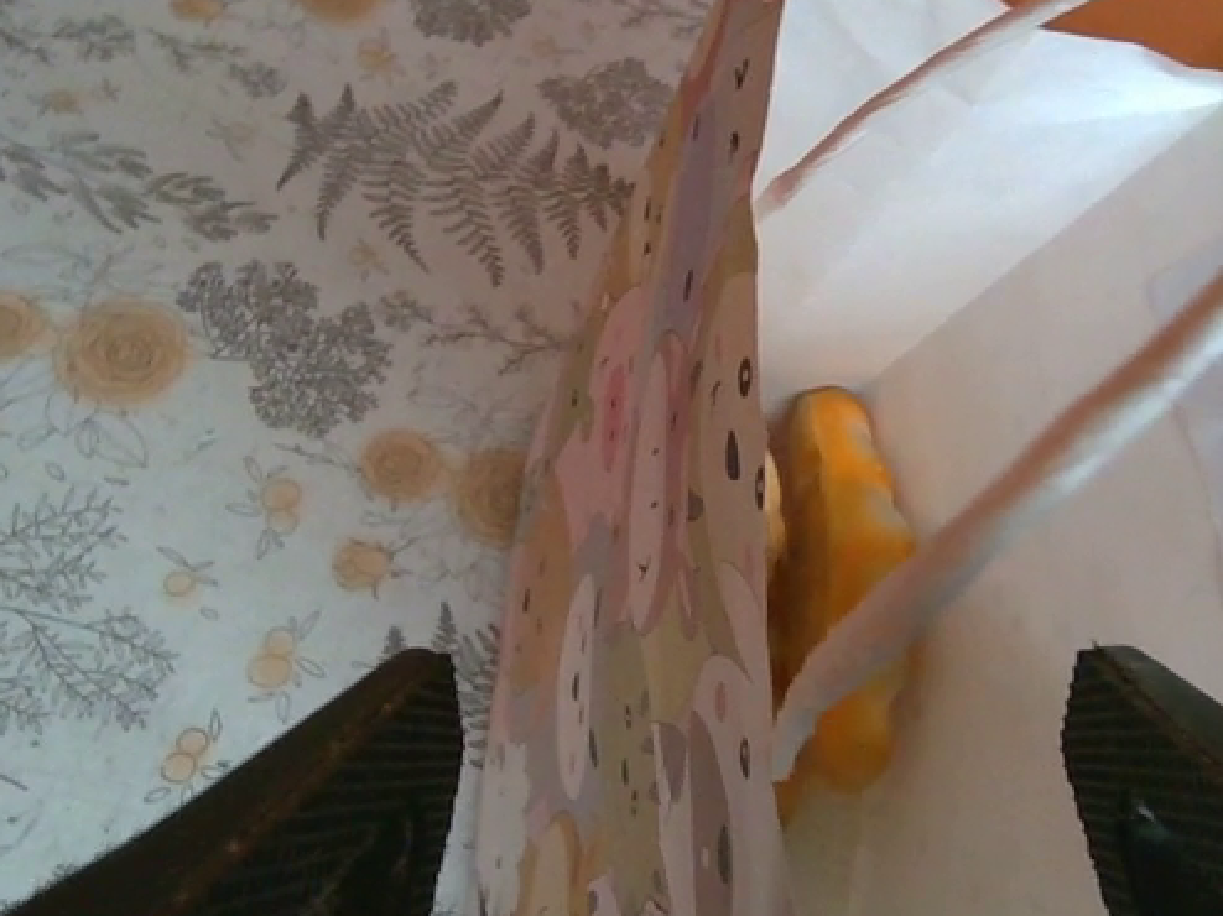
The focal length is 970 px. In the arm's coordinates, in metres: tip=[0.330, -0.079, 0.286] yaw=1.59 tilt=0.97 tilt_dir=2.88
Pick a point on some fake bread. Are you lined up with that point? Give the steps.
Fake bread: at (833, 540)
Going straight down, the gripper lands at: (459, 790)
Error right in the picture ≈ 0.093 m
Error up in the picture ≈ 0.069 m
Picture right, in the arm's axes = (cos(yaw), sin(yaw)) = (cos(1.59), sin(1.59)) = (-0.019, 1.000)
Picture up, in the arm's axes = (-sin(yaw), cos(yaw)) = (-1.000, -0.019)
Move = error right × picture right + error up × picture up = 0.093 × (-0.019, 1.000) + 0.069 × (-1.000, -0.019) = (-0.071, 0.092) m
New position = tip + move = (0.330, -0.079) + (-0.071, 0.092) = (0.259, 0.013) m
Length of the move = √((-0.071)² + 0.092²) = 0.116 m
Lined up (within 0.02 m)? 0.116 ≥ 0.02, so no
